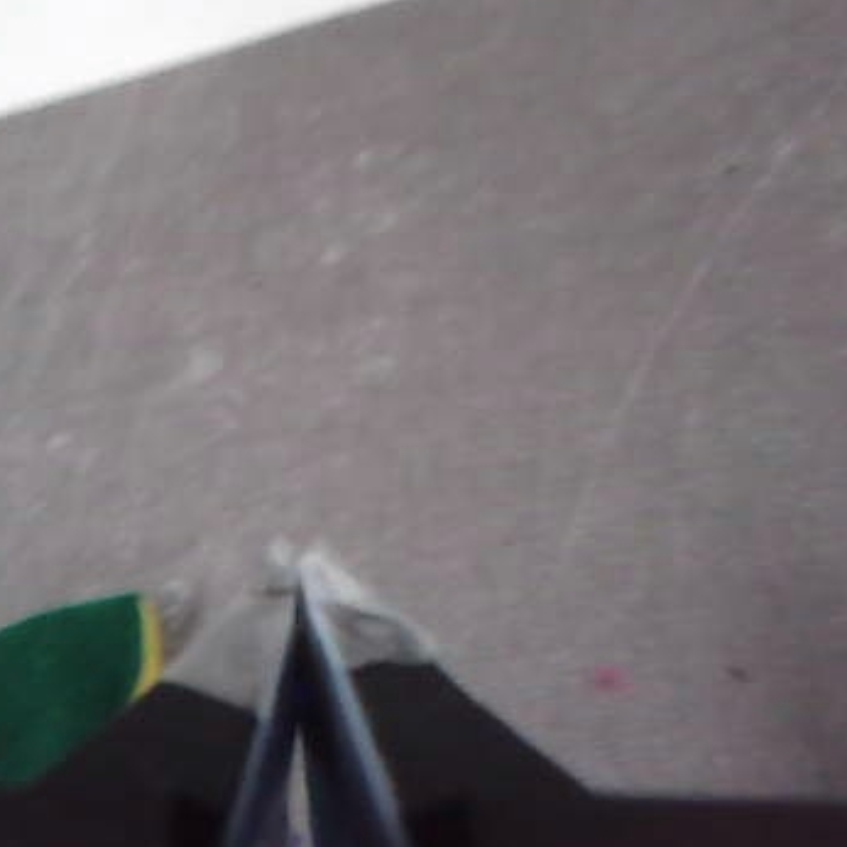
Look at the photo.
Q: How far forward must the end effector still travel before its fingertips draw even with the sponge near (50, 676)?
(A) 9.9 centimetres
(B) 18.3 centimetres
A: B
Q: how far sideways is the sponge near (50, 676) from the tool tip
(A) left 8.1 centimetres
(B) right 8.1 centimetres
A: A
